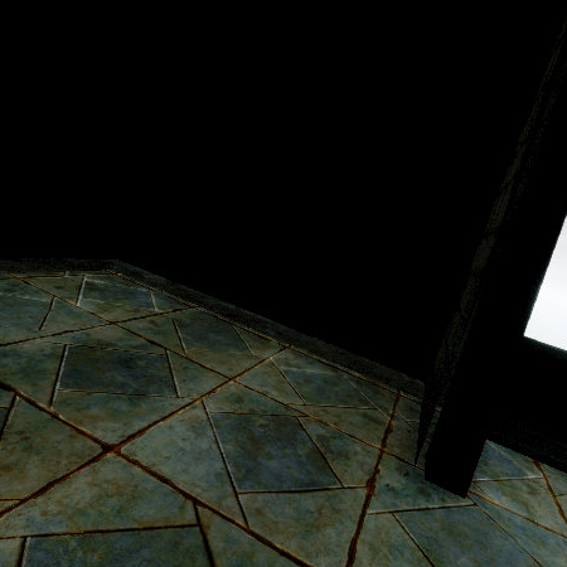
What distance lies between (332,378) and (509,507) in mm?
1665

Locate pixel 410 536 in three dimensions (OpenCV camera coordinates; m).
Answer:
(0.64, 1.25, 2.09)

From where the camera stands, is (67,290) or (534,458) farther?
(67,290)

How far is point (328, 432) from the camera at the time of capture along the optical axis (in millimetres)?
2851

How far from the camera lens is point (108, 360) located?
2953 mm

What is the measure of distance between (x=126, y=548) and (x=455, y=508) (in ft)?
5.94

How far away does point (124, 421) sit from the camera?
7.68 ft

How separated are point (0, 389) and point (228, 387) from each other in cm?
136

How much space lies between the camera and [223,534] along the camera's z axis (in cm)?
179

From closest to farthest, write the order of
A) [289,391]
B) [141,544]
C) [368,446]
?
[141,544], [368,446], [289,391]

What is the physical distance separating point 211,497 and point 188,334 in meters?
2.04

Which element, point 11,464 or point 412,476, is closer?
point 11,464

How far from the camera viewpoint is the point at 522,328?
235cm

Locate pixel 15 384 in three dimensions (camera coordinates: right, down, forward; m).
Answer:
(-1.47, 0.55, 2.39)

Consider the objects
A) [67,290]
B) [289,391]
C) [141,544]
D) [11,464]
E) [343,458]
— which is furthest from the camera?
[67,290]

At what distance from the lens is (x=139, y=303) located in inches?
171

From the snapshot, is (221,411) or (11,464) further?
(221,411)

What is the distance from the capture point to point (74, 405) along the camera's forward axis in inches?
92.9

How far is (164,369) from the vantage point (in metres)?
3.06

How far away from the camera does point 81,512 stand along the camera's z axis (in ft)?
5.62

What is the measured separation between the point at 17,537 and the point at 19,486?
0.25 m

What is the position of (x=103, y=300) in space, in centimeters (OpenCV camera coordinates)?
(-175, 15, 410)

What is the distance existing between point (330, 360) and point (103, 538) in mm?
2763
